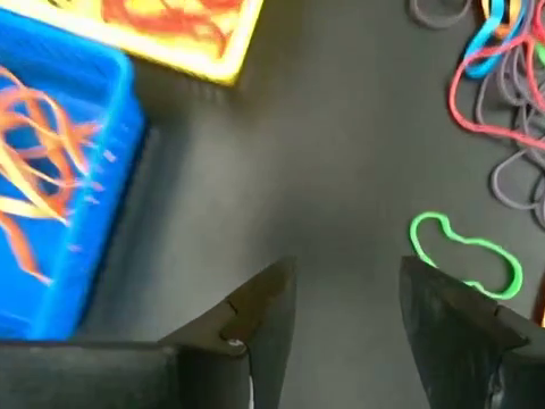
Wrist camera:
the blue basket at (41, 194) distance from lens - 185 millimetres
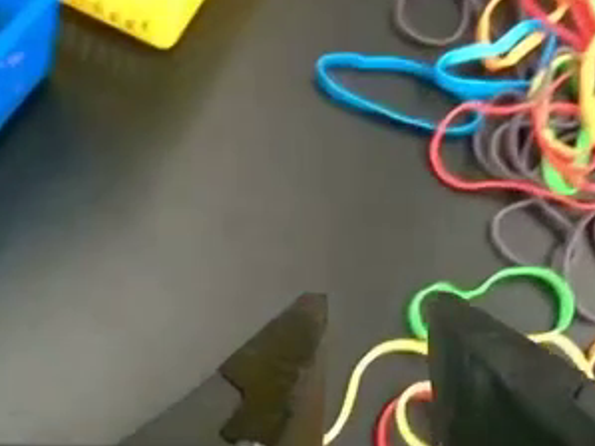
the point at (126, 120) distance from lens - 249 millimetres
